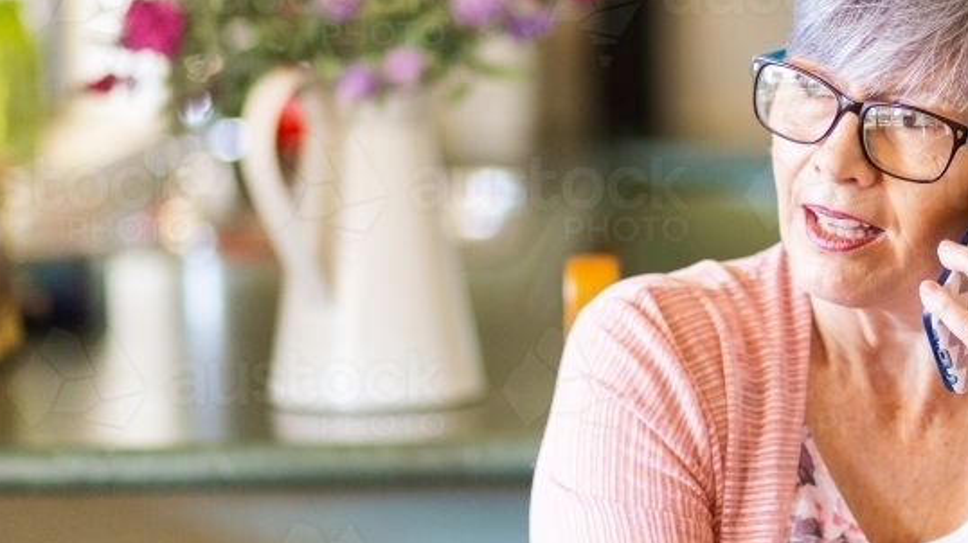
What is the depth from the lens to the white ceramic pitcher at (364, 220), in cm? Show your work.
Edge pixels: (301, 72), (340, 413)
True size across the view ≈ 21.9 cm
Apparent size = √((340 - 301)² + (413 - 72)²) = 343 px
Focal length ≈ 4470 px
Depth = focal length × true size / apparent size = 4470 × 21.9 / 343 = 285.4 cm
